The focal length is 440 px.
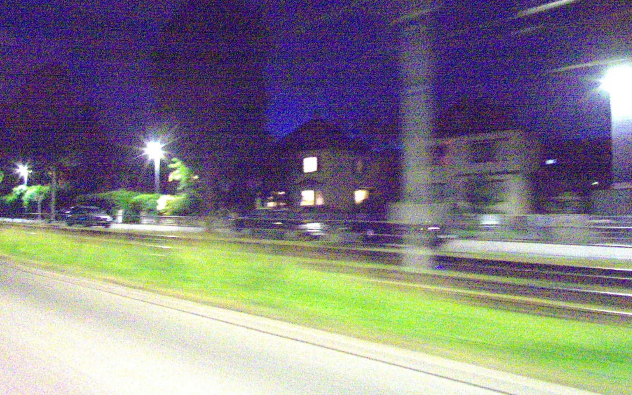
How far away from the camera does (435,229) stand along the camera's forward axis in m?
9.80

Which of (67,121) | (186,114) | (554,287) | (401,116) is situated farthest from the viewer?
(401,116)

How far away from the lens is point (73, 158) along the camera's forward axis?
113 ft

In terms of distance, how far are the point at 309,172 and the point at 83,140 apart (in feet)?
66.3

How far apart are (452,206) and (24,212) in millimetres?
51234

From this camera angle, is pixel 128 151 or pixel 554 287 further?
pixel 128 151

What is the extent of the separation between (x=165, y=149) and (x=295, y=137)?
70.1ft

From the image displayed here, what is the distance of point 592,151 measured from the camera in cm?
6197

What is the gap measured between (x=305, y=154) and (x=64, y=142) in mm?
19823

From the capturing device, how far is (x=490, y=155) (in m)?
30.2

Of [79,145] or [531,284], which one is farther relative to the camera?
[79,145]

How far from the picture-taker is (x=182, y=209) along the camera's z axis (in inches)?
1330

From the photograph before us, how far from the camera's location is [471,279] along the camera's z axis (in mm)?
9591

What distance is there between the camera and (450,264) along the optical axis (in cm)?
1221

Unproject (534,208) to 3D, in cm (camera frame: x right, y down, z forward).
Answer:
(1472, 72, 3096)

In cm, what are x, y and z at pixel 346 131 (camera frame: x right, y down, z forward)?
(344, -741, 5087)

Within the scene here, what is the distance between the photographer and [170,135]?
23.1 m

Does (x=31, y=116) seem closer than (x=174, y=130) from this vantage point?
No

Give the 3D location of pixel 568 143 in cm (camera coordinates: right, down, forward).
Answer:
(3530, -742, 6464)

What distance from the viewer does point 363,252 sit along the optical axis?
595 inches

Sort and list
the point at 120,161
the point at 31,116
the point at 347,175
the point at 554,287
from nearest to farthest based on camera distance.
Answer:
1. the point at 554,287
2. the point at 31,116
3. the point at 347,175
4. the point at 120,161

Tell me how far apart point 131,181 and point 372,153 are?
3384cm

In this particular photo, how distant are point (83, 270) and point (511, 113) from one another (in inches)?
1155
